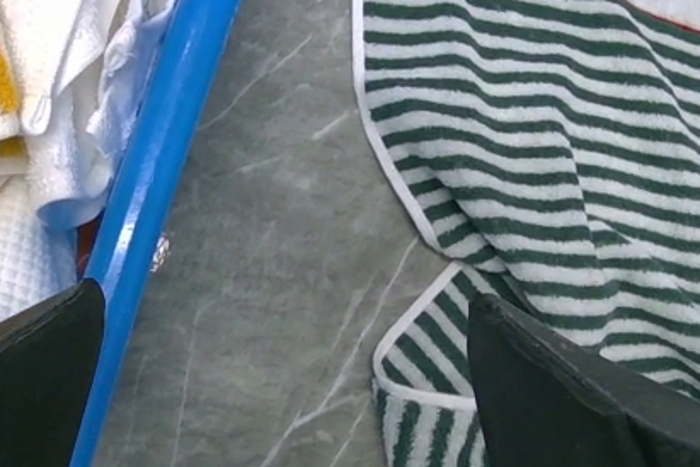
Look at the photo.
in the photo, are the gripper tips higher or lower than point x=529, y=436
higher
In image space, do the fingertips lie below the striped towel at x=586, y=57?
yes
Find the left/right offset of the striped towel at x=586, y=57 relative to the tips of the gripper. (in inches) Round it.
7 right
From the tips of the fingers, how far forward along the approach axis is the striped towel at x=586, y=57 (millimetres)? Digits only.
266
